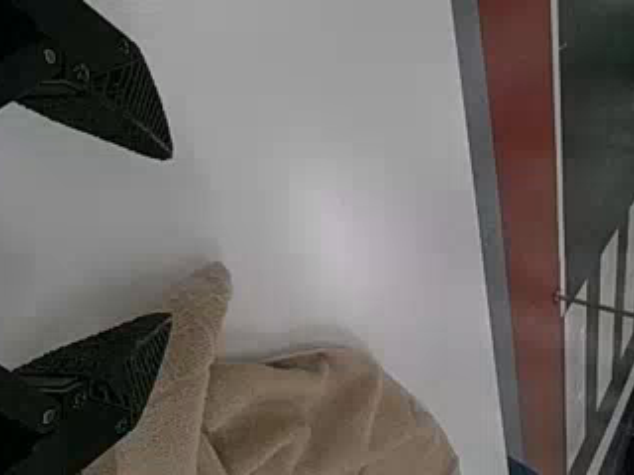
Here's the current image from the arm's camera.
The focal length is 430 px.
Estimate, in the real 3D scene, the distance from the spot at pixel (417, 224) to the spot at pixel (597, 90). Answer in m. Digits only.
3.64
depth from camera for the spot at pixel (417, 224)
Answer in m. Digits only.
0.46
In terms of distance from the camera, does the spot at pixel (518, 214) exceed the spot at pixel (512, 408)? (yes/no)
no
